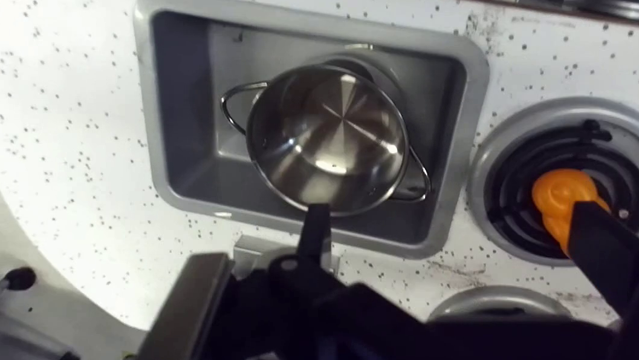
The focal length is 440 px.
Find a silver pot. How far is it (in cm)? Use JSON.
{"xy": [326, 135], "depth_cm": 39.3}
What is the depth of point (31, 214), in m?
0.43
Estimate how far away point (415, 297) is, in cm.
39.5
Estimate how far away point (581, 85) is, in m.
0.29
